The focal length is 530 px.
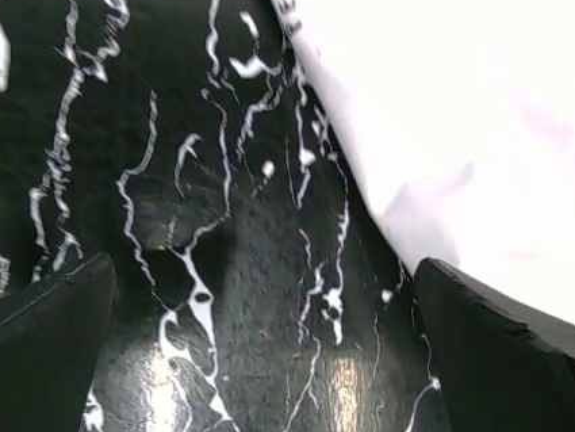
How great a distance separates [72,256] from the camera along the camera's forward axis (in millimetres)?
208

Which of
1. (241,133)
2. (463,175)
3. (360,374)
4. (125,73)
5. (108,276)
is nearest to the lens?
(108,276)

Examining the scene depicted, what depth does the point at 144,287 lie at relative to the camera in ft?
0.72

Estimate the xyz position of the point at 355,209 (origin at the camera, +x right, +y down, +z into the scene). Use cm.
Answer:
(3.4, -0.4, 26.5)

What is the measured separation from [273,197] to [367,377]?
0.10 m

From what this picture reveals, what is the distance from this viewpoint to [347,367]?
10.29 inches

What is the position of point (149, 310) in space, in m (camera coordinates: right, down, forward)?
(-0.058, 0.040, 0.221)

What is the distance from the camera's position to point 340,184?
26.2cm

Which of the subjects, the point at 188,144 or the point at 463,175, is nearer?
the point at 188,144

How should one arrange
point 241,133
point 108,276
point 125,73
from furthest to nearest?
point 241,133
point 125,73
point 108,276

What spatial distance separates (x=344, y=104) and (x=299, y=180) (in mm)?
41

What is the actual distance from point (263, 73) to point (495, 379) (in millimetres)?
185

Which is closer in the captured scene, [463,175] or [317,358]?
[317,358]

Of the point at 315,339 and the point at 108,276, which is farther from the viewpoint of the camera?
the point at 315,339

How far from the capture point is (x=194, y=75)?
0.23 meters

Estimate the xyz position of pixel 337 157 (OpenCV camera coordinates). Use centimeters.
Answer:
(2.5, -2.9, 26.2)

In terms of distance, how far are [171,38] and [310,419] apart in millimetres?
186

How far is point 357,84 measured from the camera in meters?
0.25

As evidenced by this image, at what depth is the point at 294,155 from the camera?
0.825 feet

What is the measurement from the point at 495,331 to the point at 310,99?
17.8cm

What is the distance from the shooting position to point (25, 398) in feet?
0.30

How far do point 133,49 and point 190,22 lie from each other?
0.096 feet

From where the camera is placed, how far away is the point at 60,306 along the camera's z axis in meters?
0.11
